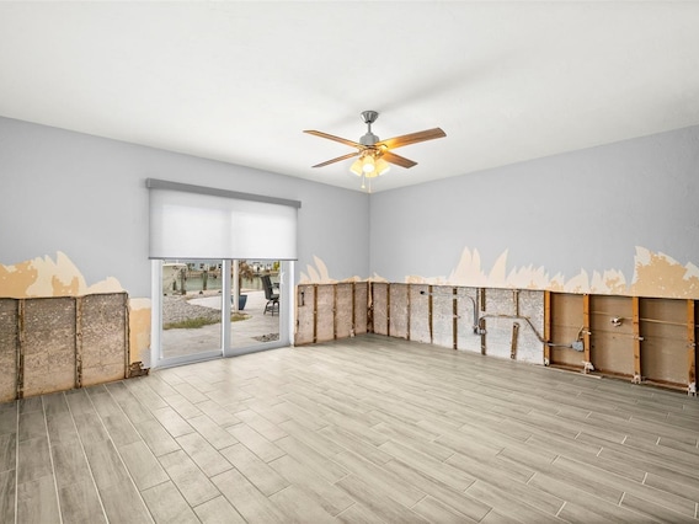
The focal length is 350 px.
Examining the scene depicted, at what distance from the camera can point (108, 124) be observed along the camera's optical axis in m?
3.69

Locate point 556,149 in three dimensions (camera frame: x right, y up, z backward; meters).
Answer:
(2.68, 1.46, -4.52)

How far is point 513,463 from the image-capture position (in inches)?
96.8

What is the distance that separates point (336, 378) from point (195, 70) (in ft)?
11.3

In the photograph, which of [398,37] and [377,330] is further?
[377,330]

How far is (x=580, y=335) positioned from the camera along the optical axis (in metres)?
4.57

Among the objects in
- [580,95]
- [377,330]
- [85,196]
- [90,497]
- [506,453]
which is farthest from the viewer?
[377,330]

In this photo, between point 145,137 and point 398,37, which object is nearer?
point 398,37

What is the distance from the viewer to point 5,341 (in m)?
3.45

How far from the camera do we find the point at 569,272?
4.65 meters

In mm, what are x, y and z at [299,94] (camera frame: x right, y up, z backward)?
(-433, 1453, -3007)

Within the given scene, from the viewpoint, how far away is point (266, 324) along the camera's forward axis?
7.03m

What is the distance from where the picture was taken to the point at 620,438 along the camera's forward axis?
2817 millimetres

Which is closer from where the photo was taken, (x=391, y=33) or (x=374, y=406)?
(x=391, y=33)

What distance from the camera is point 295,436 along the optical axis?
2.82 m

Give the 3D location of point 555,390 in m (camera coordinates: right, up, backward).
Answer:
(2.29, -1.43, -3.89)

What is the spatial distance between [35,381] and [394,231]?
216 inches

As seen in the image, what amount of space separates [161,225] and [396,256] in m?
3.99

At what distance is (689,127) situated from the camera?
379cm

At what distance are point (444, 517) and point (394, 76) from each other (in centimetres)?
299

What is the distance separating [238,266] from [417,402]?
3.23 m

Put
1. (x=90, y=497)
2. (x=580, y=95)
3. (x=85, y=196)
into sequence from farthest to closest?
(x=85, y=196)
(x=580, y=95)
(x=90, y=497)

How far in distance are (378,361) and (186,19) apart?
436 cm
